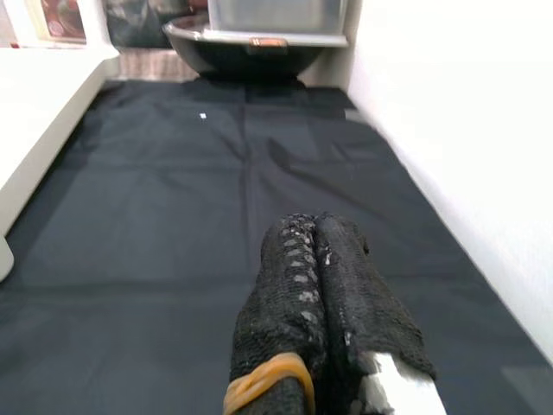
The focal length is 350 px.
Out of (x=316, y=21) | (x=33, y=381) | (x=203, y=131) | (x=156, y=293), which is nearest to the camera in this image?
(x=33, y=381)

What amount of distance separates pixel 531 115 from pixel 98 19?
0.650 m

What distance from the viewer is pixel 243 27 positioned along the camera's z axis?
66.4 cm

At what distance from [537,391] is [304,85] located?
2.147ft

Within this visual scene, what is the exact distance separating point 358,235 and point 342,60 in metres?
0.734

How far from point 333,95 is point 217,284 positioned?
21.27 inches

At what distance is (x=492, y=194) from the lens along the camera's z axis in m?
0.334

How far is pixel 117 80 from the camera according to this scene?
700 millimetres

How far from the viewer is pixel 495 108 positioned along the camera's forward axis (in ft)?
1.082

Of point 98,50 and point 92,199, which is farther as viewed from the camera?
point 98,50

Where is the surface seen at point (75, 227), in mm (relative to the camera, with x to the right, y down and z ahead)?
(-185, 22, 324)

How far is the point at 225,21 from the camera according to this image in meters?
0.658

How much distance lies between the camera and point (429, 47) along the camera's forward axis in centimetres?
43.1

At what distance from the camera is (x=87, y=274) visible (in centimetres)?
27.8

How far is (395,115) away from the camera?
0.519 meters

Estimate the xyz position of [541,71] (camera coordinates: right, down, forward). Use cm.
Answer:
(21.6, -10.8, 28.4)

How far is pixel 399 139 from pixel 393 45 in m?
0.144

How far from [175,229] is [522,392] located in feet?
0.943

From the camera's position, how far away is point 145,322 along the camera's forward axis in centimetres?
24.4

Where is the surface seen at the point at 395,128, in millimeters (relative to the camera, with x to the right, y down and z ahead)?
(178, -113, 520)

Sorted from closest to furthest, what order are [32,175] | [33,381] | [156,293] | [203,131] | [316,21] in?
[33,381] → [156,293] → [32,175] → [203,131] → [316,21]

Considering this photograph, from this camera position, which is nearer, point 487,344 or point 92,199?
point 487,344

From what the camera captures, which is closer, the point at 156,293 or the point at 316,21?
the point at 156,293
